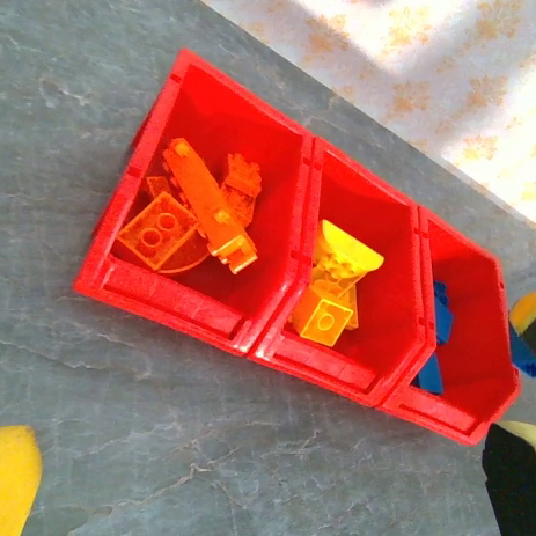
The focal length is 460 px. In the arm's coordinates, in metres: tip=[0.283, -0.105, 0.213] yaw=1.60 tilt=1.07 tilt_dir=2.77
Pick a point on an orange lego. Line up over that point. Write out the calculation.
Orange lego: at (228, 242)
Going straight down, the gripper lands at: (46, 492)
Gap right in the picture ≈ 0.066 m
Gap up in the picture ≈ 0.141 m
Picture right, in the arm's axes = (cos(yaw), sin(yaw)) = (cos(1.60), sin(1.60)) = (-0.029, 1.000)
Picture up, in the arm's axes = (-sin(yaw), cos(yaw)) = (-1.000, -0.029)
Move = gap right × picture right + gap up × picture up = 0.066 × (-0.029, 1.000) + 0.141 × (-1.000, -0.029) = (-0.143, 0.062) m
New position = tip + move = (0.283, -0.105) + (-0.143, 0.062) = (0.140, -0.043) m
Length of the move = √((-0.143)² + 0.062²) = 0.156 m
Lined up before the move (within 0.02 m)? 0.156 ≥ 0.02, so no
